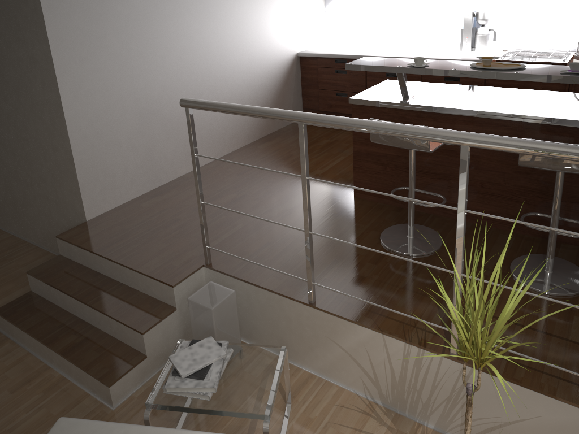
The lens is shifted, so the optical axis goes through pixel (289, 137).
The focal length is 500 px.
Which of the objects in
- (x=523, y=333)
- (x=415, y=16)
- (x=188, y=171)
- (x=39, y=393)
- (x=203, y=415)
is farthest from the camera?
(x=415, y=16)

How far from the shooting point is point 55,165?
12.3 feet

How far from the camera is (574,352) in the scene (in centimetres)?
220

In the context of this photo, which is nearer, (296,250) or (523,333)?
(523,333)

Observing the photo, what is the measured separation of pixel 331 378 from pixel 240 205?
1.50 metres

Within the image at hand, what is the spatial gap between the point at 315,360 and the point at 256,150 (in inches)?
102

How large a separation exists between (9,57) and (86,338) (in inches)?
83.1

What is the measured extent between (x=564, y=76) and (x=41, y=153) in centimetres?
359

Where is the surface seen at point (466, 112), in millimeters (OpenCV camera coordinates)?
(1118, -162, 3122)

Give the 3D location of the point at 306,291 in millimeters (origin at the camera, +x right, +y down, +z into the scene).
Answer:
(92, 849, 2726)

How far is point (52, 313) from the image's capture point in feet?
10.4

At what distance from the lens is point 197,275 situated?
302cm

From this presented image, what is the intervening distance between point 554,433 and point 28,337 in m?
2.85

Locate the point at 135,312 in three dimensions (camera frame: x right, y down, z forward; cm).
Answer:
(-89, 102, 288)

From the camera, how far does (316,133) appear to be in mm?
5422

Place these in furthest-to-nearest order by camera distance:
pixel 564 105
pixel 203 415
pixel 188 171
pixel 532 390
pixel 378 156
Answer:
pixel 188 171 → pixel 378 156 → pixel 564 105 → pixel 203 415 → pixel 532 390

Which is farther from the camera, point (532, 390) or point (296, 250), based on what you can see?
point (296, 250)

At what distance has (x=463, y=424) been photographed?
2279 millimetres

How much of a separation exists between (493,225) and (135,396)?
2397mm

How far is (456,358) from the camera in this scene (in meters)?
2.20

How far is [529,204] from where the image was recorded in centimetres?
308

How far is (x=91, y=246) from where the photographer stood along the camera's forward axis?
3.35 meters

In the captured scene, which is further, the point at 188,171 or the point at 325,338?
the point at 188,171
